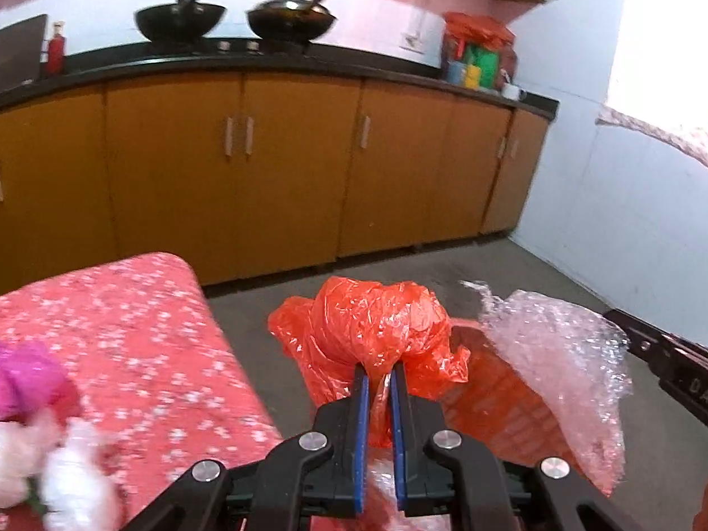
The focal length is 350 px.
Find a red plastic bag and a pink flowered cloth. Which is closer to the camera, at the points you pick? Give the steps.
Red plastic bag: at (374, 324), depth ~ 12.1 cm
Pink flowered cloth: at (157, 375), depth ~ 24.2 cm
Compare the depths: 12.1 < 24.2
Answer: red plastic bag
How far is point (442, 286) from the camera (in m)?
1.377
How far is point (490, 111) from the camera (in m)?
1.286
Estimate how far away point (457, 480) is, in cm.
6.4
